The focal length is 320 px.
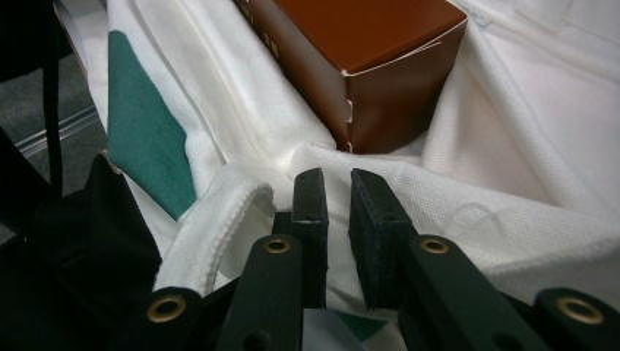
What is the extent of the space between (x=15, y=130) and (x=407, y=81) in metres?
1.446

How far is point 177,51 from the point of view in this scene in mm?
140

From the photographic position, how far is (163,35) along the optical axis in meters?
0.147

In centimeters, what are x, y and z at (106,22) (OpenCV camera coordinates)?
(-14.1, -10.6, 21.9)

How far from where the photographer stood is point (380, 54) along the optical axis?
10.3 cm

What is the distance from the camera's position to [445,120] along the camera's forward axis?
0.130 metres

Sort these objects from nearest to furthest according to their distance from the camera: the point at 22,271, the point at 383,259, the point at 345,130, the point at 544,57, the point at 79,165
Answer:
the point at 383,259
the point at 345,130
the point at 544,57
the point at 22,271
the point at 79,165

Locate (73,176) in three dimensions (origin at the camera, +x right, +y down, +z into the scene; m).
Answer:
(-0.739, 0.003, 0.989)

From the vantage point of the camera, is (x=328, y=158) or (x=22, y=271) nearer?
(x=328, y=158)

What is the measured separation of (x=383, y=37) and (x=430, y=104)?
0.039 meters

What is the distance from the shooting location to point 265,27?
0.135 metres

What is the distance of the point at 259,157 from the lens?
0.383ft

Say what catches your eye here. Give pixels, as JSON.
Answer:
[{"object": "white cloth", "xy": [497, 146]}]

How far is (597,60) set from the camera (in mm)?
161

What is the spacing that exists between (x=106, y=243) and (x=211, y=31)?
0.161 m

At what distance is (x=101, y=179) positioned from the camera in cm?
24.2

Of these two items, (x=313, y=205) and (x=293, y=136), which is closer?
(x=313, y=205)

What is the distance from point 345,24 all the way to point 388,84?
0.085 feet
